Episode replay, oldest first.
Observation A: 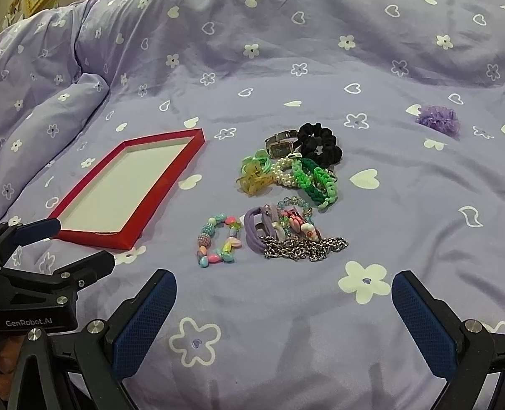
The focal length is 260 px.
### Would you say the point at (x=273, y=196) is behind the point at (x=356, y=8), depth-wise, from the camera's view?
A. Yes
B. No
B. No

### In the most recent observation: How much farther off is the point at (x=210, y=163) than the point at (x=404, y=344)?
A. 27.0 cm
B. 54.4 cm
A. 27.0 cm

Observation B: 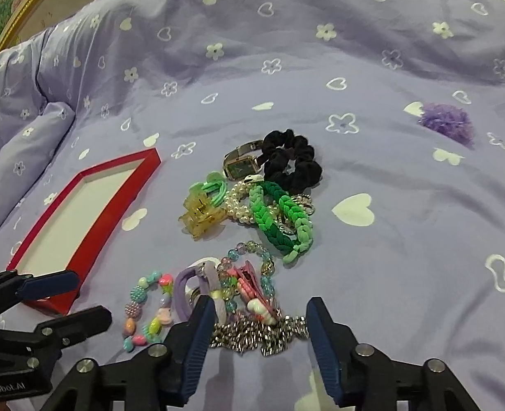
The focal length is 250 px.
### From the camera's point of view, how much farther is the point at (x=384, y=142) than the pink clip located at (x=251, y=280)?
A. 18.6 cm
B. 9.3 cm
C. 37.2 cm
B. 9.3 cm

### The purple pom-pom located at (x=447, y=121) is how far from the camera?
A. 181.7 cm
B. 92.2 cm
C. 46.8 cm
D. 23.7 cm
D. 23.7 cm

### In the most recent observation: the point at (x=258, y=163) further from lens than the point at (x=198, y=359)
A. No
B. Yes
B. Yes

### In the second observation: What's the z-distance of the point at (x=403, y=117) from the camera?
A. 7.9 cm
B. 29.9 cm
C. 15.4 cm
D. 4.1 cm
B. 29.9 cm

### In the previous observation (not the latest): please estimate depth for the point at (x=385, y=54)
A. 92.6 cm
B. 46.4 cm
B. 46.4 cm

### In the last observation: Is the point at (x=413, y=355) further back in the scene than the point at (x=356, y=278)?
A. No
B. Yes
A. No

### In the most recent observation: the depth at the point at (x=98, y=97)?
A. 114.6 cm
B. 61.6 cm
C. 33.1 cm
B. 61.6 cm

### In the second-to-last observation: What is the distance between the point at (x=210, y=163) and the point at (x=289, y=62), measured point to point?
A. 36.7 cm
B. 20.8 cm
A. 36.7 cm

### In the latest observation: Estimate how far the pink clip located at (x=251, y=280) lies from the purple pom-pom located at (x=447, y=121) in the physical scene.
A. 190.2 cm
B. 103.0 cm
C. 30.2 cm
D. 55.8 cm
C. 30.2 cm

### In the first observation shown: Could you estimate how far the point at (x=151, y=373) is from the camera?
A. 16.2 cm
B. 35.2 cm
A. 16.2 cm

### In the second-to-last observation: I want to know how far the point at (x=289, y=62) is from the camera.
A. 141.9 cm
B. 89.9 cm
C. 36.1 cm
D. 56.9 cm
D. 56.9 cm

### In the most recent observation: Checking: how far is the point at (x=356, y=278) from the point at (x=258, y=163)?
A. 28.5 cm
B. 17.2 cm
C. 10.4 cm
B. 17.2 cm

